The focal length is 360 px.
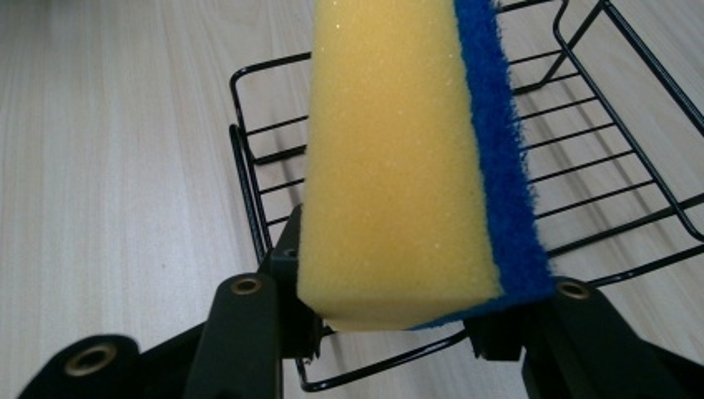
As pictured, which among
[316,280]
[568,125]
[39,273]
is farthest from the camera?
[568,125]

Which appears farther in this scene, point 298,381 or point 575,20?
point 575,20

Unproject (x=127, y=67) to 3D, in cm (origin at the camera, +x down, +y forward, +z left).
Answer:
(-9.3, 25.4, 15.9)

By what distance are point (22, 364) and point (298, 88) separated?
213mm

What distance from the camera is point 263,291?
0.07 meters

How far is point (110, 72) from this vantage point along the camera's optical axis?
9.95 inches

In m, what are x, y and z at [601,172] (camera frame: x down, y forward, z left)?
(-0.016, 0.218, -0.153)

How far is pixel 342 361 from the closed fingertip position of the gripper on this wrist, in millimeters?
100

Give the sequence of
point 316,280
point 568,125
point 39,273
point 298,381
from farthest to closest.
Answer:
point 568,125
point 39,273
point 298,381
point 316,280

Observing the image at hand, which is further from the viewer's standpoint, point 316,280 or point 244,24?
point 244,24

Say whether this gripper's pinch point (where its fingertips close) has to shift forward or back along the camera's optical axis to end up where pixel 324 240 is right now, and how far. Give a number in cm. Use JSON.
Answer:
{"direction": "back", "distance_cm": 5.0}

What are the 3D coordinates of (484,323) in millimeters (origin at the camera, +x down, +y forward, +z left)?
(26, 76, -28)

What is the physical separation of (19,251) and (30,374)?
0.07m

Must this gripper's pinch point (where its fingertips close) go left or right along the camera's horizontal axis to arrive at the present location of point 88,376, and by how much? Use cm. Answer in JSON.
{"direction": "left", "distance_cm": 4.8}

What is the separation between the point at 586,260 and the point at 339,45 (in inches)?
7.63

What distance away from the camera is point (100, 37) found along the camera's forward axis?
0.872ft

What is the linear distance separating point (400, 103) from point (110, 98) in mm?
253

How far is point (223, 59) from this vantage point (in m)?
0.26

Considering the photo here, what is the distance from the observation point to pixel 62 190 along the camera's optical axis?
21.7 cm

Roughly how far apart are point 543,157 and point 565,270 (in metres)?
0.07

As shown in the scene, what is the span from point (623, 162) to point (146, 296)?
28.9cm

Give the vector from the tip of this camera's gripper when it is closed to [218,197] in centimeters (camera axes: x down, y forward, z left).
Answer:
(-0.8, 10.2, 8.8)

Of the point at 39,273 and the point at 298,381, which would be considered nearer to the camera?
the point at 298,381

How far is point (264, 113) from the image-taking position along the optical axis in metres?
0.24

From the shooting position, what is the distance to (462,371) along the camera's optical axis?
0.18 m

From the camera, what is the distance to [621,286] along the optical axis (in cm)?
19.2

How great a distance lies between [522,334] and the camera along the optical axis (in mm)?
74
